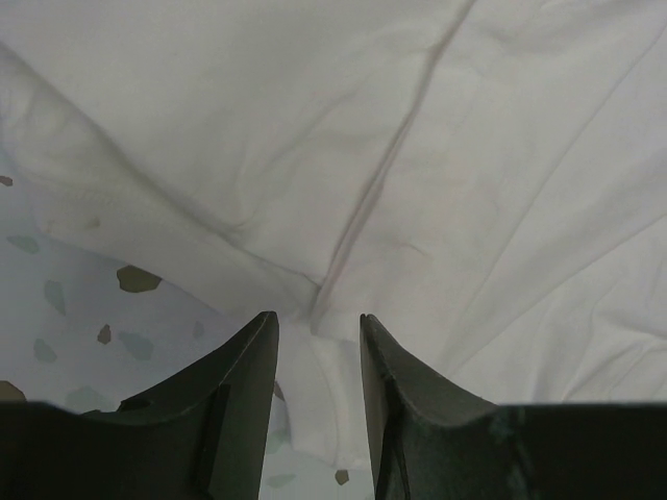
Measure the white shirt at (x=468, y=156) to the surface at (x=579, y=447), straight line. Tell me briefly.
Close to 16.5 cm.
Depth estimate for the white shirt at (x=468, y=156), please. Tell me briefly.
18.1 cm from the camera.
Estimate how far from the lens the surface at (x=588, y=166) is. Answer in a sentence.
It's about 20.0 cm away.
